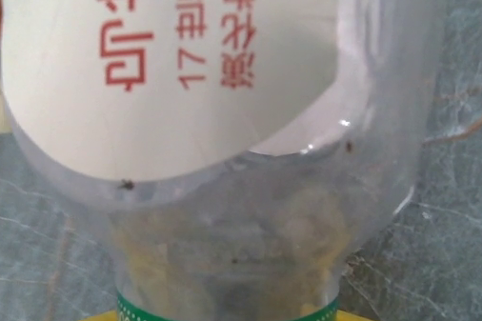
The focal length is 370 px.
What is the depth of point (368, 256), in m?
0.099
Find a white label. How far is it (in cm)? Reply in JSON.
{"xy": [149, 68], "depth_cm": 5.0}
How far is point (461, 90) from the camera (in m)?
0.092
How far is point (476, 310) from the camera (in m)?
0.091
